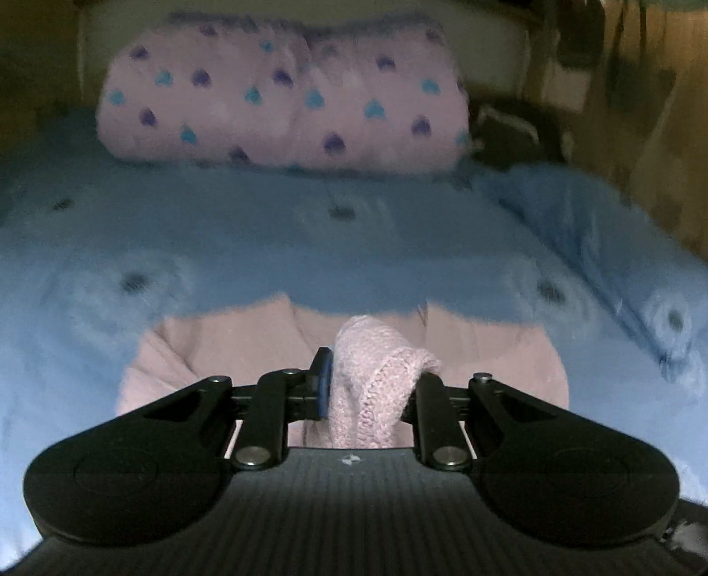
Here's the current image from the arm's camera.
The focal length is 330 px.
Input: What's the depth of the point at (534, 377) in this frame?
1: 31 centimetres
2: 68 centimetres
Output: 1
Input: farther from camera: the point at (235, 268) or the point at (265, 408)?
1: the point at (265, 408)
2: the point at (235, 268)
Output: 2
Input: Is the point at (176, 142) more remote from the camera than the point at (519, 506)?
1: No
2: Yes
Output: 2
Input: Which one is deeper in the image, the point at (623, 326) or the point at (457, 45)?
1: the point at (457, 45)
2: the point at (623, 326)
Output: 1
